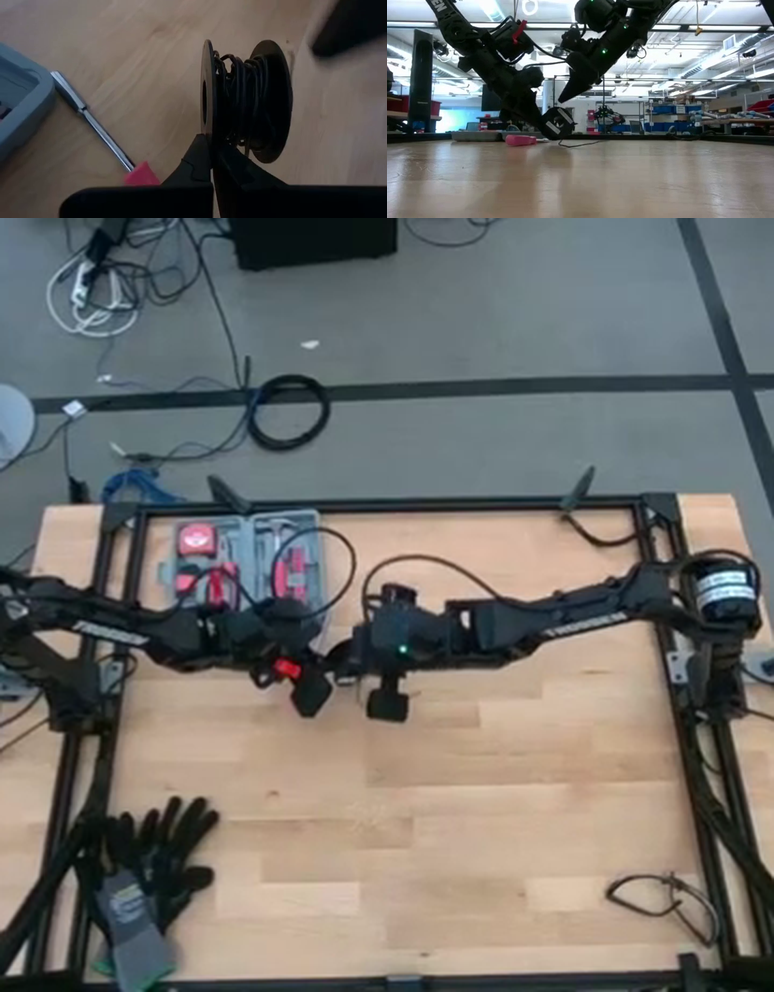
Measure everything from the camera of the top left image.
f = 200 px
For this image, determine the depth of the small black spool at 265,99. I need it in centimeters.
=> ~9.4 centimeters
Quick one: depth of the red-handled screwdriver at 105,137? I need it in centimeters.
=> ~12.8 centimeters
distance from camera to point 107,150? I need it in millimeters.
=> ~130 millimeters
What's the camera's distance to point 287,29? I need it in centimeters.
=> ~22.9 centimeters
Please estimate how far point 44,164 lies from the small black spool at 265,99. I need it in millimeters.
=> ~133 millimeters
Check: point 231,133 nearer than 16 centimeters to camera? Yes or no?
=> yes
